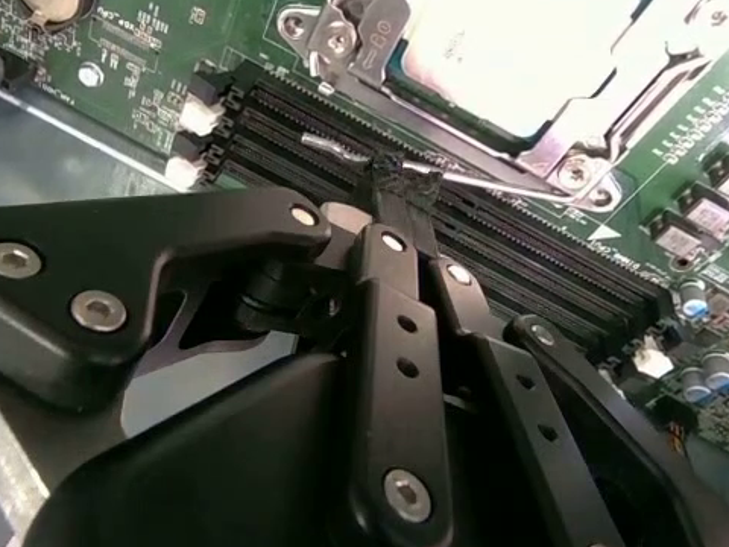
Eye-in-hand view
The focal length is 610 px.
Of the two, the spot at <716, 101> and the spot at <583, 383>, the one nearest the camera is the spot at <583, 383>.
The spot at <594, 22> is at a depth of 129 mm.
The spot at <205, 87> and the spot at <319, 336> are 79 mm apart.
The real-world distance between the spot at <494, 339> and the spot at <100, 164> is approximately 135 mm.
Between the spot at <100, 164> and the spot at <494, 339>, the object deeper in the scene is the spot at <100, 164>.
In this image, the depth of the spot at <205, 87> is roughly 151 mm.
